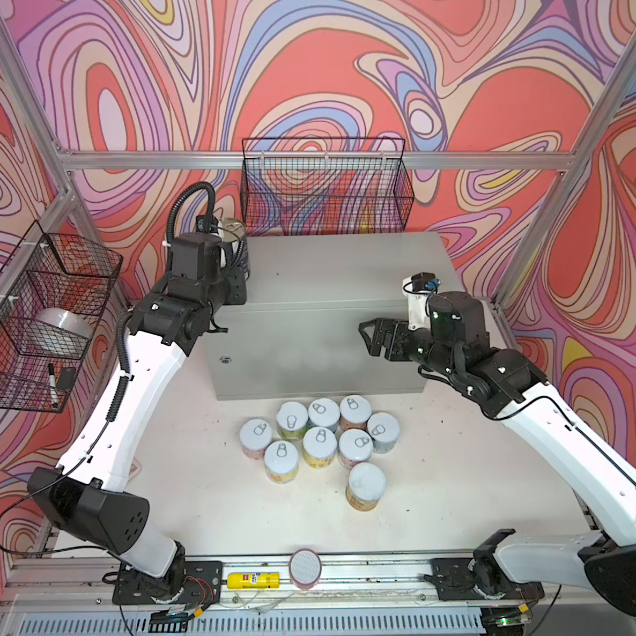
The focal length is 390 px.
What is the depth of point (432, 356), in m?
0.589
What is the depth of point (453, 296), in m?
0.549
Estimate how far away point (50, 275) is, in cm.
76.3
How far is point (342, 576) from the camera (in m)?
0.767
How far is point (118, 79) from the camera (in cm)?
80.9
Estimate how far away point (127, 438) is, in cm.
44.1
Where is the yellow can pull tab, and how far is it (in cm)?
(281, 459), 85.4 cm
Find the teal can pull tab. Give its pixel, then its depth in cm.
(323, 411), 92.5 cm
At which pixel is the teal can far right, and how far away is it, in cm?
(384, 428), 90.0 cm
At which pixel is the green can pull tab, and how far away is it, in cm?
(291, 418), 91.2 cm
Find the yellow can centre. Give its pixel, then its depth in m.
(319, 443), 0.874 m
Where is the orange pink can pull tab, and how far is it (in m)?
(353, 408), 0.930 m
